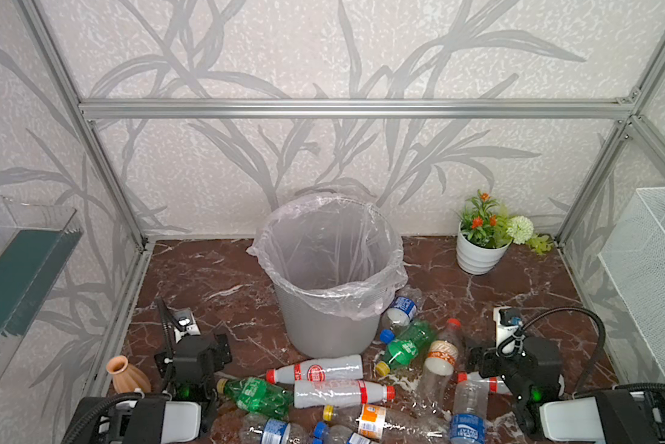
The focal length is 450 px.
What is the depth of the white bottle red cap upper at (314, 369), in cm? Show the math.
Real size ≈ 20.6 cm
Edges: (265, 372), (362, 366)
Size in pixels = √((362 − 265)² + (372 − 366)²) = 97 px
Distance = focal length × real size ÷ size in pixels = 450 × 20.6 ÷ 97 = 95.6 cm
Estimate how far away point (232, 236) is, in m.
1.251
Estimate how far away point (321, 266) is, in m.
1.044
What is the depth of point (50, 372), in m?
0.897
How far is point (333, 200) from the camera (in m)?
0.916
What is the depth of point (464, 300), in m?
1.102
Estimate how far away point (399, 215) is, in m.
1.222
